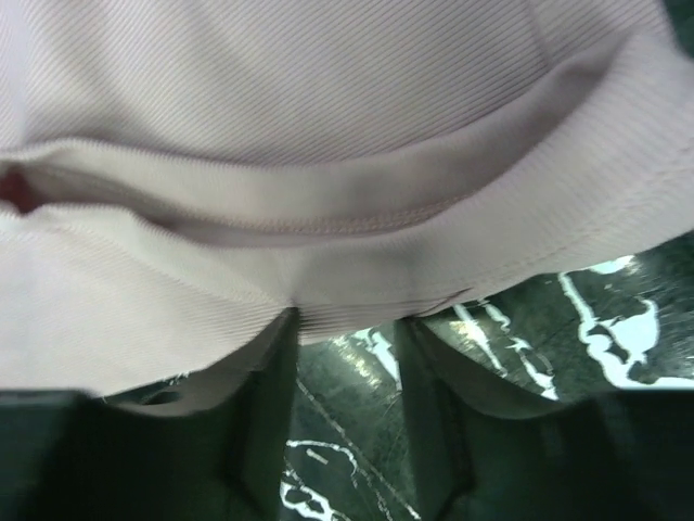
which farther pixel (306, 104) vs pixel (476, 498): Pixel (306, 104)
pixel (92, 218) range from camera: 15.5 centimetres
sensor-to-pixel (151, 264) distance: 16.3 centimetres
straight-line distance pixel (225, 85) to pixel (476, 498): 12.5 centimetres
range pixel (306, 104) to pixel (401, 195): 4.0 centimetres
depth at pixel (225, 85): 12.9 centimetres
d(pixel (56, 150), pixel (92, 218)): 2.6 centimetres
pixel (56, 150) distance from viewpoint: 14.3 centimetres
